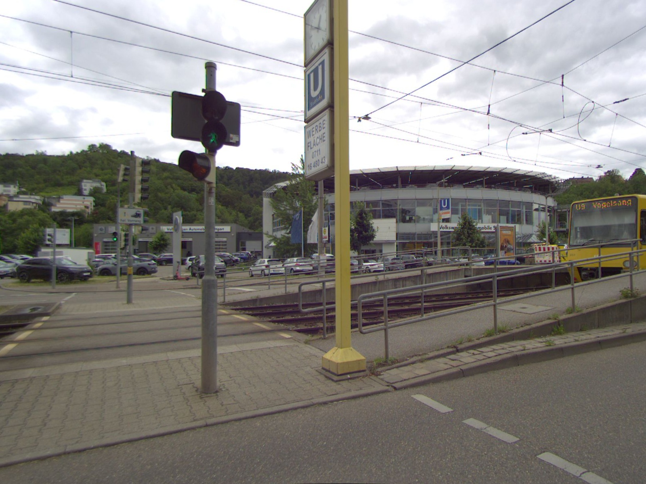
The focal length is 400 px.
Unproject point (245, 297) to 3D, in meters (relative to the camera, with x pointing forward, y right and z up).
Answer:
(13.03, -2.50, -1.74)

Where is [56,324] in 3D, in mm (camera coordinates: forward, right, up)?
(8766, -5666, -1684)

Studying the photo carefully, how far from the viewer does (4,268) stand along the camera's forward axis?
136 feet

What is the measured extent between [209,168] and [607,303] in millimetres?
7602

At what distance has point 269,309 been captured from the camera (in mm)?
10699

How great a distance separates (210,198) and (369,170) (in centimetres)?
5357

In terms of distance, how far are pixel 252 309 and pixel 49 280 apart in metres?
19.6

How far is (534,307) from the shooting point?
7.43 metres

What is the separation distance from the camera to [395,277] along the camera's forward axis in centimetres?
1582

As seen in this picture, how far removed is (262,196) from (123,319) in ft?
233

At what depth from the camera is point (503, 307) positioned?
7578mm

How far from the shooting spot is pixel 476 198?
5719cm

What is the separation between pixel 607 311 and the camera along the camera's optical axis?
736cm

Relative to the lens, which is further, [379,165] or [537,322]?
[379,165]

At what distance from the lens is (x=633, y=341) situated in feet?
21.0

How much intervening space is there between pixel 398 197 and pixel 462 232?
679 inches

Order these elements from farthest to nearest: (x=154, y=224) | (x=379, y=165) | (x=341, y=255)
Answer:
(x=154, y=224)
(x=379, y=165)
(x=341, y=255)

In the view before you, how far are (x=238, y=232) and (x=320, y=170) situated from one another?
7554cm

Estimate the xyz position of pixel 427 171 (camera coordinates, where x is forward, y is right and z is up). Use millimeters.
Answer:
(55904, 14851, 9640)

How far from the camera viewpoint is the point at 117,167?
19845 mm

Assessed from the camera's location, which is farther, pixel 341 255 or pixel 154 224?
pixel 154 224

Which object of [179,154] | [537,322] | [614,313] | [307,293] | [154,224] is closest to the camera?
[179,154]

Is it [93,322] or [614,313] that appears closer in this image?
[614,313]
